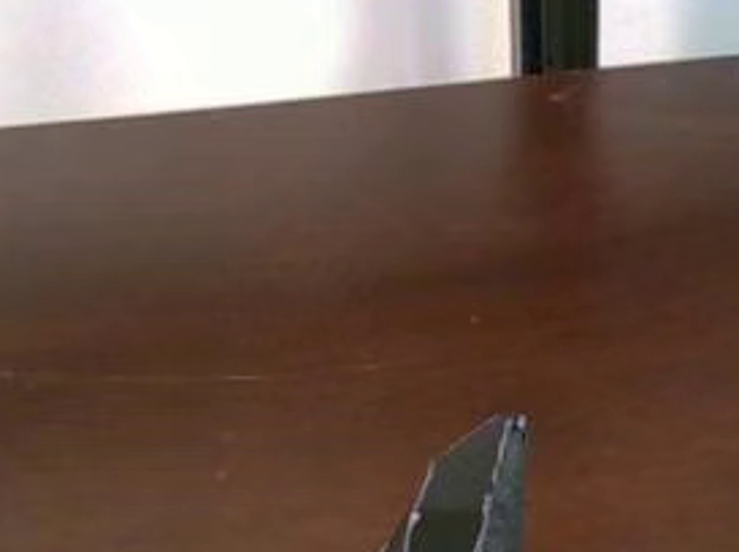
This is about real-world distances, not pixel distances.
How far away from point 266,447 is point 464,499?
10.61 inches

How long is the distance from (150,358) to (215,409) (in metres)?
0.041

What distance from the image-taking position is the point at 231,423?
0.365 m

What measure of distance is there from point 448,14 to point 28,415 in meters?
0.562

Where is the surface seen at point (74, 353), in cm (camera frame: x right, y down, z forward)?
(-10.0, 2.7, 40.9)

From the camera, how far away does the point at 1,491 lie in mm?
351

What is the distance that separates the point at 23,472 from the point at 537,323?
173mm

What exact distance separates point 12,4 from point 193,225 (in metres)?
0.422

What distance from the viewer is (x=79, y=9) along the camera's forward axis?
2.727ft

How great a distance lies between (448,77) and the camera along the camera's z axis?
0.886 metres

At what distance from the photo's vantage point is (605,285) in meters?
0.408

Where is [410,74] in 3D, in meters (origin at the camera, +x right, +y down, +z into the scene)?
(0.034, -0.159, 0.883)

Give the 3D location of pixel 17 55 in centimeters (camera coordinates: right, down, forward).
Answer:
(-24.4, -15.6, 84.5)

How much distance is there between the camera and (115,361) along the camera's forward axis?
401 millimetres

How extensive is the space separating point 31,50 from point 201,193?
39.8cm

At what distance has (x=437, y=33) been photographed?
865mm

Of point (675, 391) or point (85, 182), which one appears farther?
point (85, 182)

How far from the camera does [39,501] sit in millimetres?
344

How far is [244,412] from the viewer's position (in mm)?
370
